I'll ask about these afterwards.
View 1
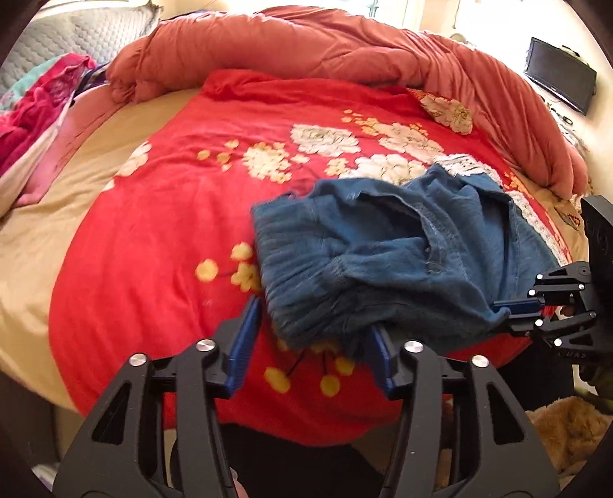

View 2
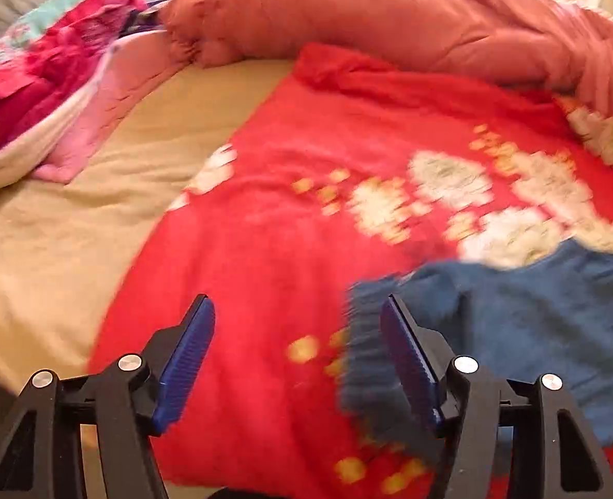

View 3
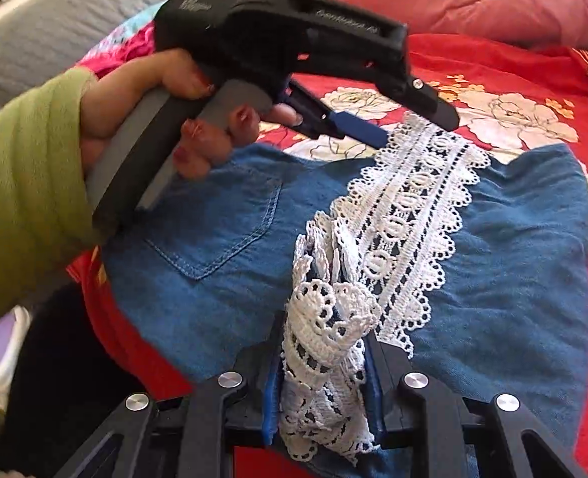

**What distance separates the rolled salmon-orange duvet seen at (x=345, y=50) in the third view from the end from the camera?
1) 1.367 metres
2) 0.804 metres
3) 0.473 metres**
3

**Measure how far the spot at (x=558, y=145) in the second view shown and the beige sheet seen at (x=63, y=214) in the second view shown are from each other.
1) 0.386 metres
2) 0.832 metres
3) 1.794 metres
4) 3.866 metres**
2

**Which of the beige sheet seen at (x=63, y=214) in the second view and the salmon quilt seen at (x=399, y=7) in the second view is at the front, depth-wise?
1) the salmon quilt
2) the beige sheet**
2

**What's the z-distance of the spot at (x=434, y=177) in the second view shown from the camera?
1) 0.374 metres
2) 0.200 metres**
1

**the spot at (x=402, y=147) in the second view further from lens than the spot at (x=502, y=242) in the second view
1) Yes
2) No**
1

